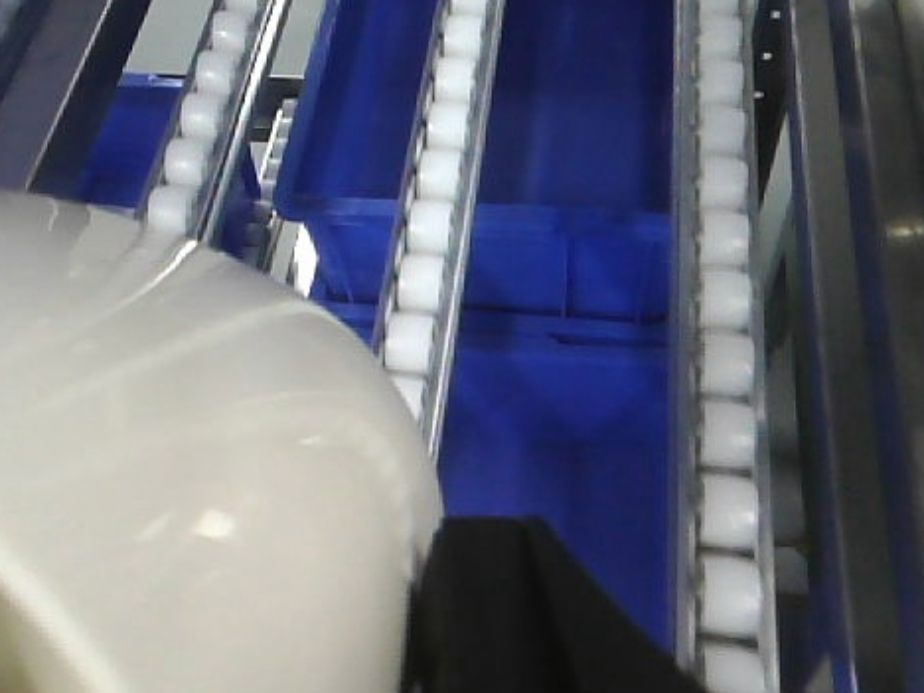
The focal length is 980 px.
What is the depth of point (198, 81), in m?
0.592
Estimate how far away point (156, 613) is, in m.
0.072
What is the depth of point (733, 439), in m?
0.435
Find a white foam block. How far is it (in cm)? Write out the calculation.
Pixel: (729, 496)
Endpoints: (728, 476), (728, 547)
Apparent span = 547 - 476 = 71 px
Actual span ≈ 3.1 cm
Depth = focal length · actual span / apparent span = 980 · 3.1 / 71 = 42.8 cm
